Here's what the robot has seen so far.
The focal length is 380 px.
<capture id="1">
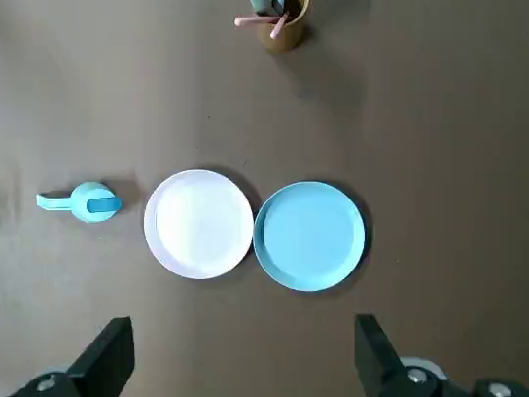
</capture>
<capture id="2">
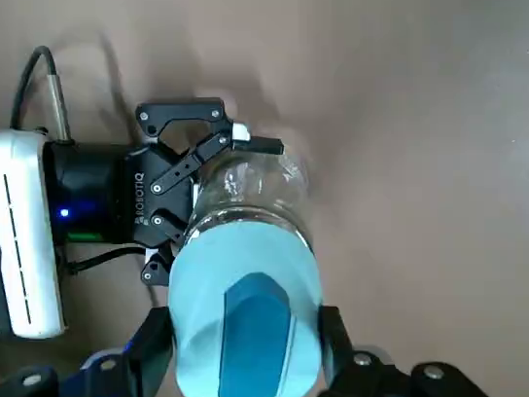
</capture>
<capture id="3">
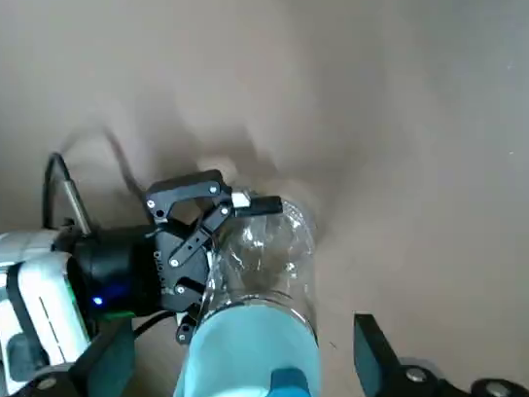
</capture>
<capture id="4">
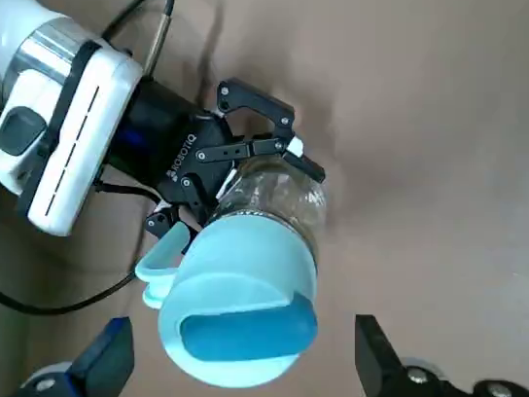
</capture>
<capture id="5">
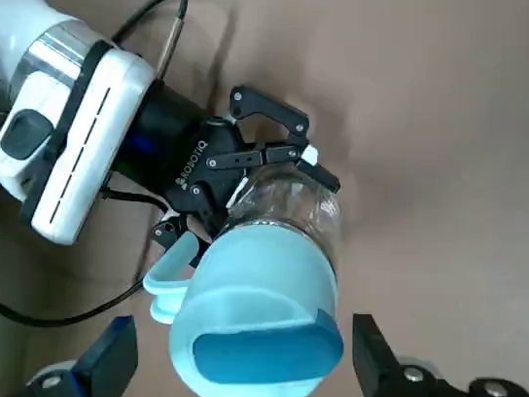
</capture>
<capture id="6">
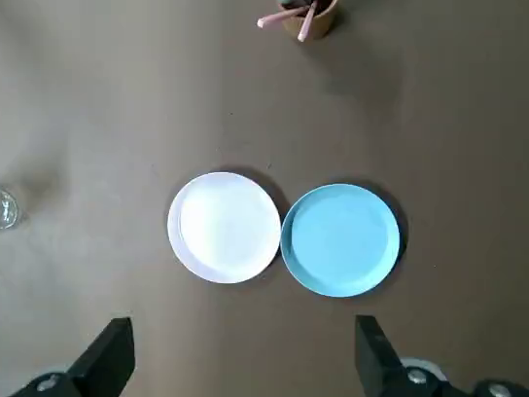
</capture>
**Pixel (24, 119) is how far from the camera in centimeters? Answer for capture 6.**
62.5 cm.

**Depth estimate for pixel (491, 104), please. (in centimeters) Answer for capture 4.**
29.7 cm.

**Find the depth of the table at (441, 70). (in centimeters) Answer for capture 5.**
28.6 cm.

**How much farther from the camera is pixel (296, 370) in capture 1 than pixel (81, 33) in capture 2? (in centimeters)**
37.9 cm.

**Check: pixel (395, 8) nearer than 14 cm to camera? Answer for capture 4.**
No.

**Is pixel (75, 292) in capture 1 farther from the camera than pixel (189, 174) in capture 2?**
Yes.

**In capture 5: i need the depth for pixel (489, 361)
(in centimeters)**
33.4 cm.

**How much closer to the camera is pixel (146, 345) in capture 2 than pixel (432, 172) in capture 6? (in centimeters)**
44.9 cm.

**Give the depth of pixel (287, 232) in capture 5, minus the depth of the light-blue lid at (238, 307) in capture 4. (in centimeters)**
2.1 cm.

